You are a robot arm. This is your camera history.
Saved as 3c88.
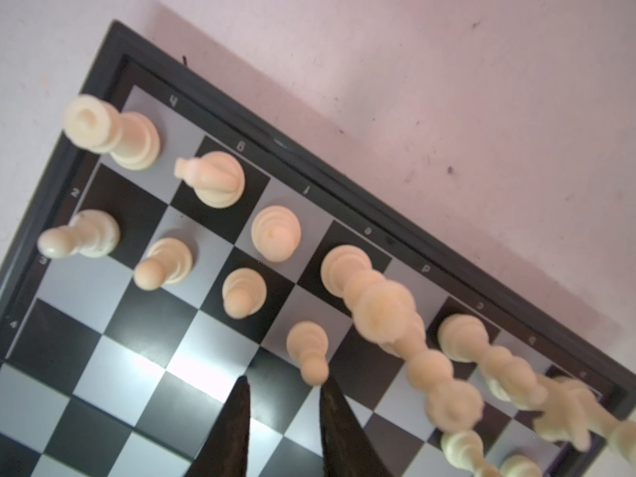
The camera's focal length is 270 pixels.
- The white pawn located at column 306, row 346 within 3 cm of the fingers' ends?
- Yes.
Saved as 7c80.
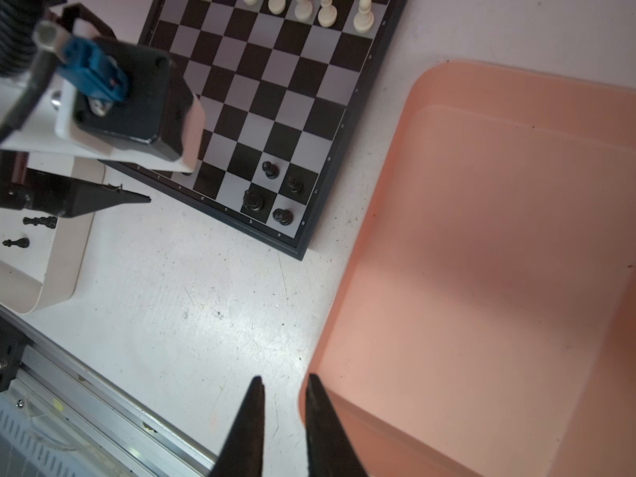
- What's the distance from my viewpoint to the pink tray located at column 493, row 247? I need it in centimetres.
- Roughly 20.3 cm.
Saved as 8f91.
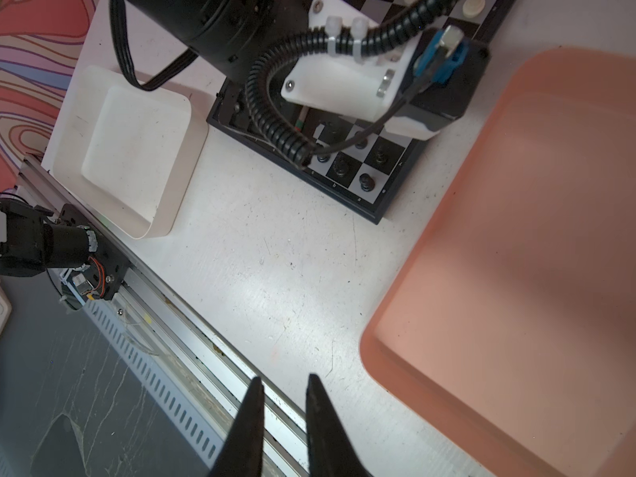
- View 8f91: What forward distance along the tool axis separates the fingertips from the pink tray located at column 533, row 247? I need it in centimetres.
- Roughly 12.5 cm.
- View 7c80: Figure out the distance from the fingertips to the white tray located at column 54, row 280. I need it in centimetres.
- Roughly 31.4 cm.
